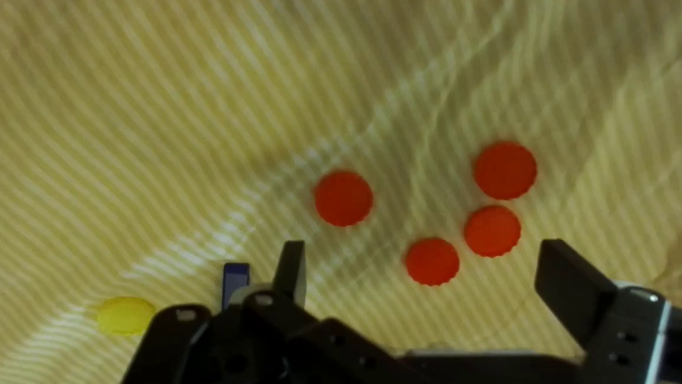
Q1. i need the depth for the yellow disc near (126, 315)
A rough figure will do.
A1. about 26 centimeters

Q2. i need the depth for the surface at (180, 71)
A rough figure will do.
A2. about 20 centimeters

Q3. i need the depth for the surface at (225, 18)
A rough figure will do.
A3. about 19 centimeters

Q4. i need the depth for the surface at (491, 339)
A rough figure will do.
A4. about 28 centimeters

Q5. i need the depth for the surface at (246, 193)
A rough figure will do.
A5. about 23 centimeters

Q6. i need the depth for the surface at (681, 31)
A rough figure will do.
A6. about 19 centimeters

